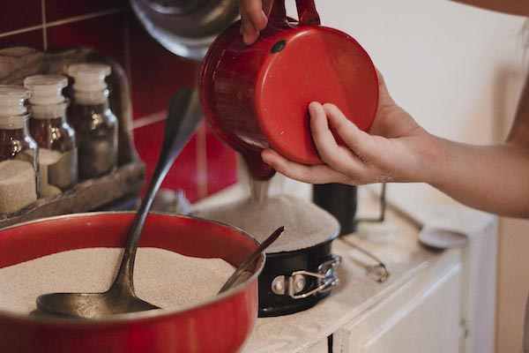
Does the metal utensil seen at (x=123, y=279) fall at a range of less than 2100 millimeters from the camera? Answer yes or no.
yes

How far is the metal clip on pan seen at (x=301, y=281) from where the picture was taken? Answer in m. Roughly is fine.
1.09

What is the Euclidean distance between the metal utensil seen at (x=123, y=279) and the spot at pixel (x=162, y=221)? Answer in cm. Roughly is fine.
8

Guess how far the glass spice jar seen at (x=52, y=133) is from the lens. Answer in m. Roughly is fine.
1.09

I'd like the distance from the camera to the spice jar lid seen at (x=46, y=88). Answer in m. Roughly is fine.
1.07

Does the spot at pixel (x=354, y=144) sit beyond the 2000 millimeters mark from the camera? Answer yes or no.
no

